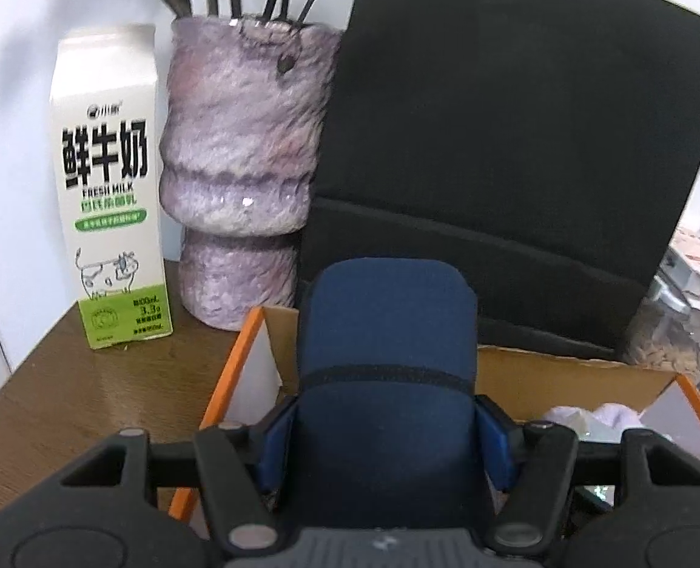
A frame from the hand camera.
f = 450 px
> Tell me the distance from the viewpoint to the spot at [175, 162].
0.283 metres
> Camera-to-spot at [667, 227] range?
0.254 metres
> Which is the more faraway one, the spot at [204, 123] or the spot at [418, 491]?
the spot at [204, 123]
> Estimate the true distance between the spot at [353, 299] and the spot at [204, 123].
0.175 metres
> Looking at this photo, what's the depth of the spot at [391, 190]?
0.293 metres
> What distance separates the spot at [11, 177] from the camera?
0.449 metres
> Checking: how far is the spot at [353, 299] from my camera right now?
0.164 metres
